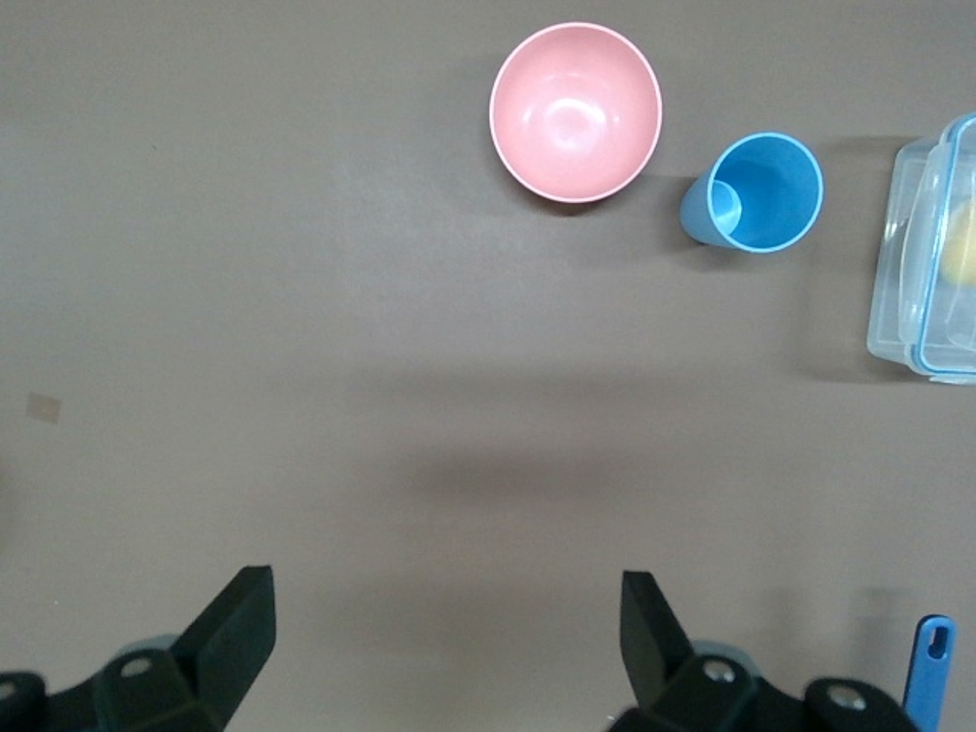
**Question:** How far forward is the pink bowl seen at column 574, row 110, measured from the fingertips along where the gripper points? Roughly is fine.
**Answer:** Around 36 centimetres to go.

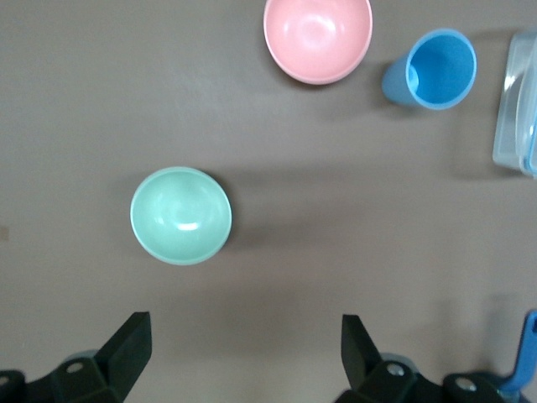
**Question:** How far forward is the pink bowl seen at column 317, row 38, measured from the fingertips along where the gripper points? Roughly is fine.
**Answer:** Around 31 centimetres to go.

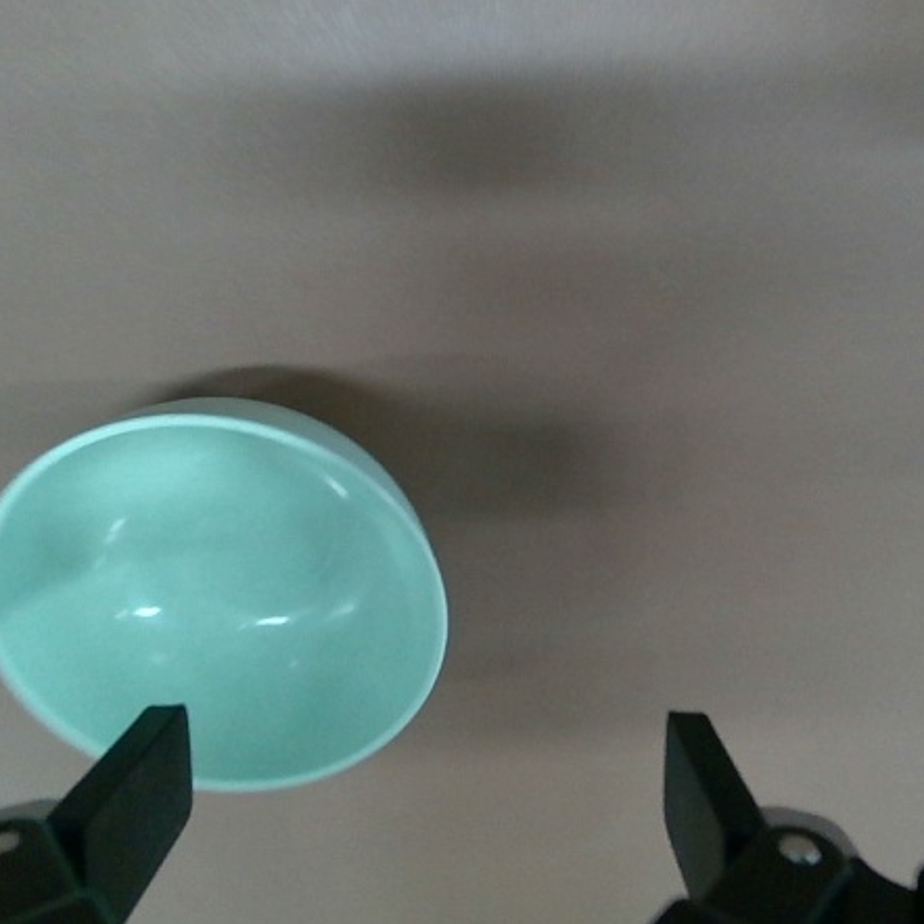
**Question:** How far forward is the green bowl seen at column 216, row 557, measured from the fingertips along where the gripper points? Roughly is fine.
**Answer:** Around 12 centimetres to go.

